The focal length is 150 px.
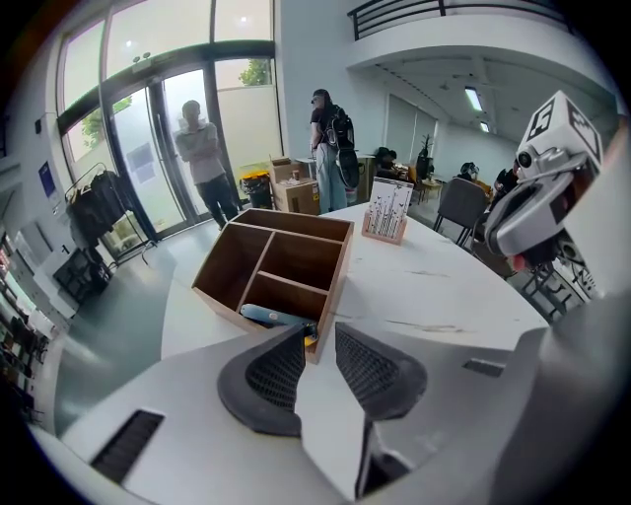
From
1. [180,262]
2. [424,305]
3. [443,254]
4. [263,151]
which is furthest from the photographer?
[263,151]

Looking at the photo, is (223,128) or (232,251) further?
(223,128)

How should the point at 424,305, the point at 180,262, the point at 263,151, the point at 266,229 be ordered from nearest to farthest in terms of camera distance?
1. the point at 266,229
2. the point at 424,305
3. the point at 180,262
4. the point at 263,151

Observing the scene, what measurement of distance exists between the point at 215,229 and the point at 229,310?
233.9 centimetres

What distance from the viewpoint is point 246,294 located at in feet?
0.53

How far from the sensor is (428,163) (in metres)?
3.60

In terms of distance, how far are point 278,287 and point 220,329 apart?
5.46 inches

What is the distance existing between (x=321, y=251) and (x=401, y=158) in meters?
5.04

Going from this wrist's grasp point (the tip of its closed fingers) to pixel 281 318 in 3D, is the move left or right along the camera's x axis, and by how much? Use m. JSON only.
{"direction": "left", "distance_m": 0.049}

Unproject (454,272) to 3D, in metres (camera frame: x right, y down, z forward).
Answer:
(0.308, 0.047, 0.266)

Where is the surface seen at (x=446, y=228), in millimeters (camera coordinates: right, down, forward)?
(2318, -426, 2186)

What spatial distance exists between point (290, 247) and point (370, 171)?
135.38 inches

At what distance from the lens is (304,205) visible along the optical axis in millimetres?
1891

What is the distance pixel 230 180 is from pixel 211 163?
102.1 cm

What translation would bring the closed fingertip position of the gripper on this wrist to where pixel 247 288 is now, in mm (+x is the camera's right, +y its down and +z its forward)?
(-90, -10, 54)

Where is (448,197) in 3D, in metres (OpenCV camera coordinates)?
(1.188, -0.494, 1.058)

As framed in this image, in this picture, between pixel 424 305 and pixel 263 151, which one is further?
pixel 263 151

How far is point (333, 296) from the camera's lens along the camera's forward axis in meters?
0.16

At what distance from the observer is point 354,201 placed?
2492 mm

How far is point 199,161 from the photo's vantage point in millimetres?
1057

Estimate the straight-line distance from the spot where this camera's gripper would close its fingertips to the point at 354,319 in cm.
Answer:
12.8

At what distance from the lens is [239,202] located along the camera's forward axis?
229.8cm

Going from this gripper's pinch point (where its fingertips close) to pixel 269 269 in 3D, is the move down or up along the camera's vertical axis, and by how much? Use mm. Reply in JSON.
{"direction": "up", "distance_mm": 28}

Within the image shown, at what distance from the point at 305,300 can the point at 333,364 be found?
97 millimetres

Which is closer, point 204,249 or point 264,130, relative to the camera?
point 204,249

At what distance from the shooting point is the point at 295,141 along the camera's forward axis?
198.0 centimetres

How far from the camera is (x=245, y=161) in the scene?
2.02m
